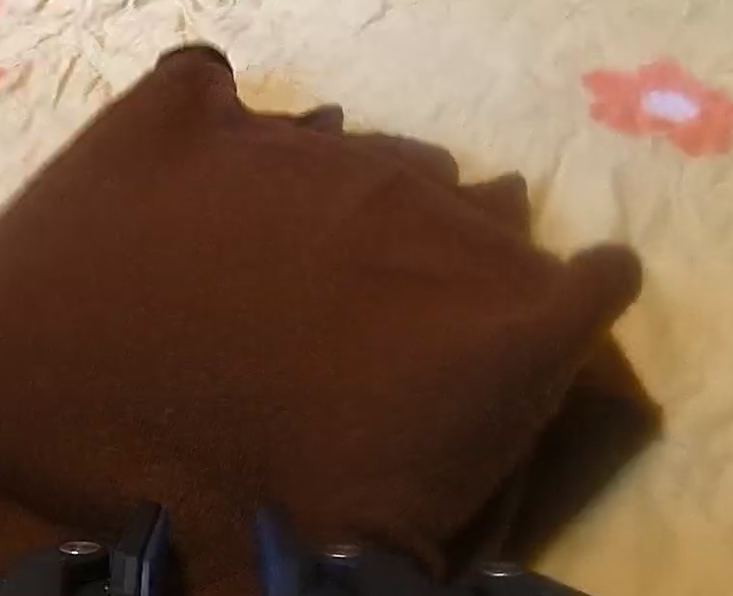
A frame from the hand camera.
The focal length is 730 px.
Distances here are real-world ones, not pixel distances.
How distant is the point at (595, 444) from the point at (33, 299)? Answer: approx. 16.9 cm
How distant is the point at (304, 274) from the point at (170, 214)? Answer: approx. 5.8 cm
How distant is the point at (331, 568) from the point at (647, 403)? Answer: approx. 14.7 cm
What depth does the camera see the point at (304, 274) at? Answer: approx. 20.8 cm
